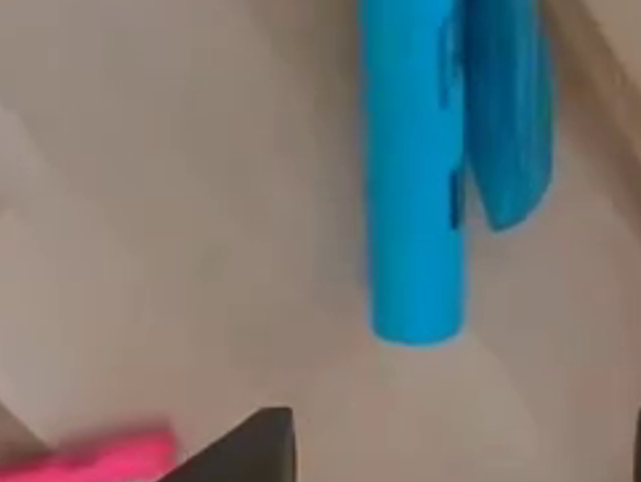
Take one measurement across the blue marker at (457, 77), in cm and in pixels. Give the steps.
Actual size ≈ 3.4 cm
Edges: (363, 80), (552, 75)
Size in the image = √((552 - 363)² + (80 - 75)²) = 189 px
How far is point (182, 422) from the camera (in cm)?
19.0
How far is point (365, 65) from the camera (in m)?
0.145
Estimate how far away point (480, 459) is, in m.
0.195
